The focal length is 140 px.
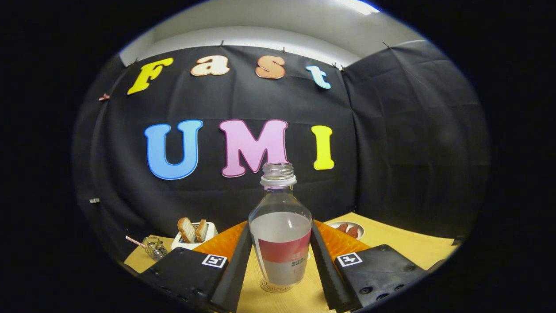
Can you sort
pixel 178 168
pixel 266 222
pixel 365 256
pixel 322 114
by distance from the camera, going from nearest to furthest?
pixel 365 256, pixel 266 222, pixel 178 168, pixel 322 114

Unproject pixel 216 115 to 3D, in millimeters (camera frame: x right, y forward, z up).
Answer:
(-295, 632, 229)

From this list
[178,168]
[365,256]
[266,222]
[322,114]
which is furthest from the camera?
[322,114]

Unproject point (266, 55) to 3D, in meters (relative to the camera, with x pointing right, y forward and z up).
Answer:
(-0.092, 0.804, 0.849)

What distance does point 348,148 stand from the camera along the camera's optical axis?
3.100 ft

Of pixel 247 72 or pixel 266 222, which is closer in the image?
pixel 266 222

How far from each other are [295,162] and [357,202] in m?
0.69

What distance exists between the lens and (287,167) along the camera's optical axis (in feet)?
0.39

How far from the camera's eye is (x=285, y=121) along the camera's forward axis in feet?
2.50

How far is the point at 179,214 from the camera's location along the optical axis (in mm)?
500

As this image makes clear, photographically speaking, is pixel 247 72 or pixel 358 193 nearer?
pixel 247 72

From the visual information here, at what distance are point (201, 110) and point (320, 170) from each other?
0.75m

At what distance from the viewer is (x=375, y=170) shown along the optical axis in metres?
0.88

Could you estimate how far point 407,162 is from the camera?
66.1 centimetres

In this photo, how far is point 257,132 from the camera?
69.6 cm

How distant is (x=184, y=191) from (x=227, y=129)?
1.238ft

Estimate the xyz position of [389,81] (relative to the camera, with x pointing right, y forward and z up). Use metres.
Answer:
(0.846, 0.706, 0.683)

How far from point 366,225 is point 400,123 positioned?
783 mm

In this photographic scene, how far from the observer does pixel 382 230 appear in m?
0.42

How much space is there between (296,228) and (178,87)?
34.50 inches

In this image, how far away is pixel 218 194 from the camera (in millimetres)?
589

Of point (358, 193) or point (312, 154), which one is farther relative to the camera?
point (358, 193)

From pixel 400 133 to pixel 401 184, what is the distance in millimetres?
402
